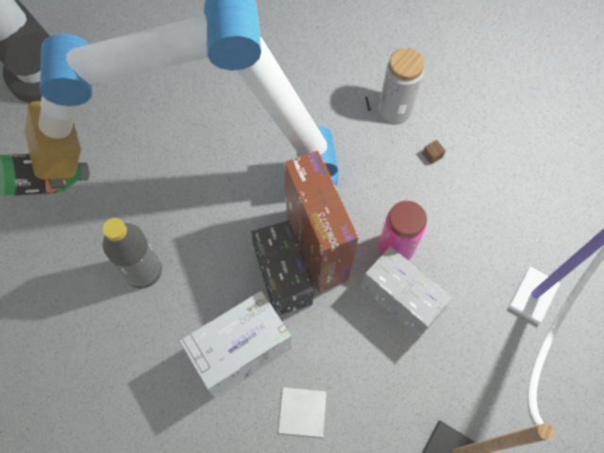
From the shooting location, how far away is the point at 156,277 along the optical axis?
1.057 meters

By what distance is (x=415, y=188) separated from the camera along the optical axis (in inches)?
44.87

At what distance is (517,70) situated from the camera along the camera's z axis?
1.239 metres

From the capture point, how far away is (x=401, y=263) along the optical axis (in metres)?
0.999

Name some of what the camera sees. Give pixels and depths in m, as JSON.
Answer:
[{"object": "tile", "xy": [302, 412], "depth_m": 0.986}, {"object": "cube", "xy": [433, 152], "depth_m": 1.137}]

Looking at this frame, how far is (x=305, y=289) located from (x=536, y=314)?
1.247ft

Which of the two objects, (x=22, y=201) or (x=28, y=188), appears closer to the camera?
(x=28, y=188)

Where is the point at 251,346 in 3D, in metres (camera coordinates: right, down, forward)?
(-0.074, 0.176, 0.940)

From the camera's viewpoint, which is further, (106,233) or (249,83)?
(106,233)

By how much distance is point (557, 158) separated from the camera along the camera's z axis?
1165mm

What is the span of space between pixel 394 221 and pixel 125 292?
457 millimetres

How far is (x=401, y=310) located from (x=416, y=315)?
35mm

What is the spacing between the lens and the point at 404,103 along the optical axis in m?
1.124

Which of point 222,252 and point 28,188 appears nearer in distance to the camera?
point 28,188

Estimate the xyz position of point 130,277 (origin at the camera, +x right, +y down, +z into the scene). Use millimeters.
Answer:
(-270, 81, 1012)

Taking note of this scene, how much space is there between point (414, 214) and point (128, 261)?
1.426ft

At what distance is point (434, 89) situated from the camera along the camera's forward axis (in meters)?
1.221

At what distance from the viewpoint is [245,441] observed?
3.191ft
